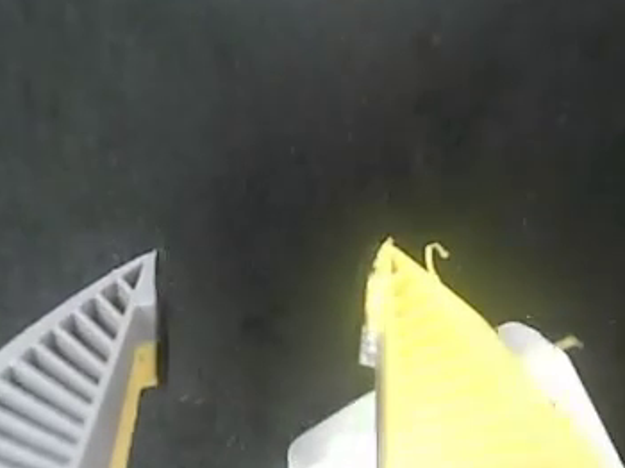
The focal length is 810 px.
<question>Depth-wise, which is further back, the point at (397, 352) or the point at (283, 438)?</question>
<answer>the point at (283, 438)</answer>
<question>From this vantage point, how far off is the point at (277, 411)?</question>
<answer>14.9 centimetres</answer>
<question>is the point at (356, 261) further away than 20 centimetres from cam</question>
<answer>no</answer>
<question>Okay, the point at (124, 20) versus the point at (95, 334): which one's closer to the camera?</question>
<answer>the point at (95, 334)</answer>
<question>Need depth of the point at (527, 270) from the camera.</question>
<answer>15.1 centimetres</answer>
